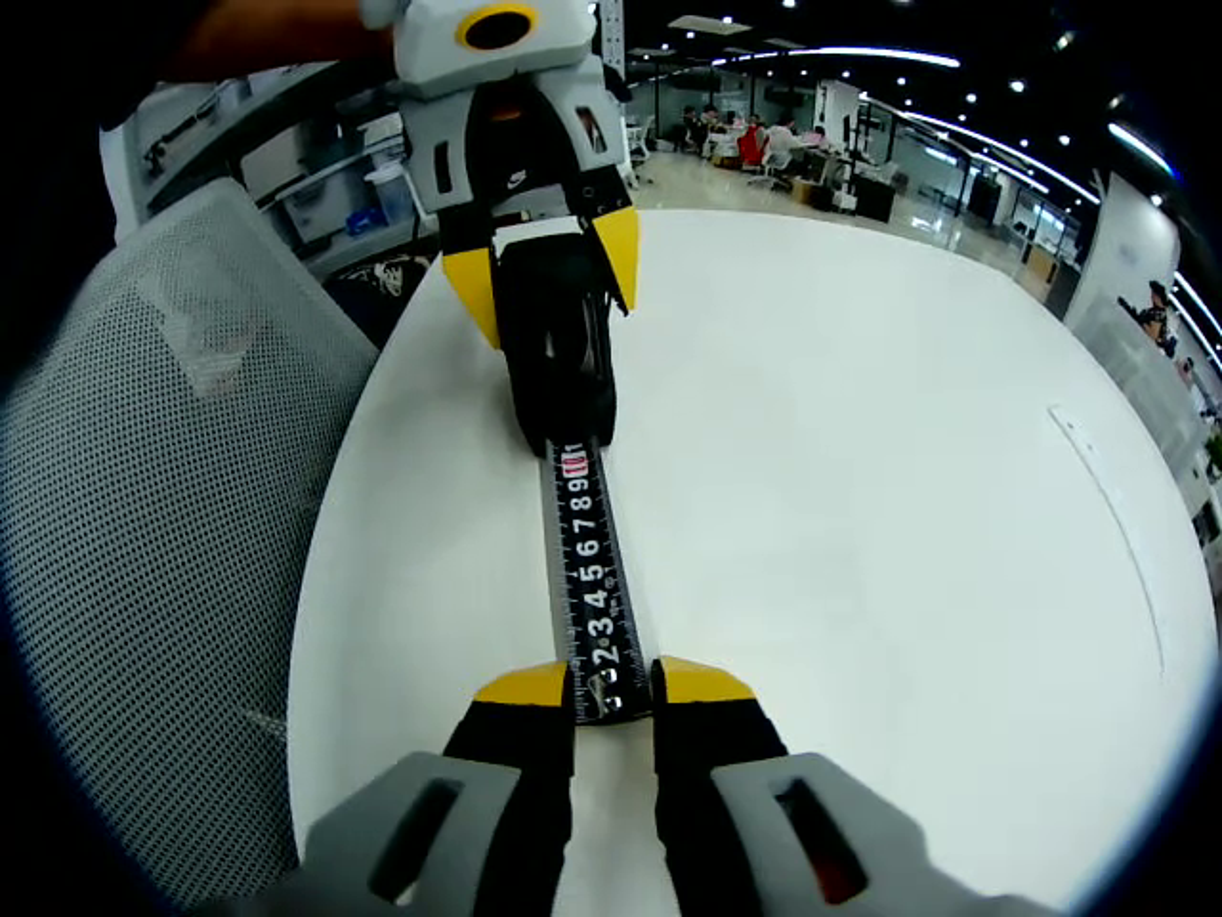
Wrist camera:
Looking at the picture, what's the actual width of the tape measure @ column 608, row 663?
24 millimeters
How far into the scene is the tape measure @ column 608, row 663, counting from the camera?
115 millimeters
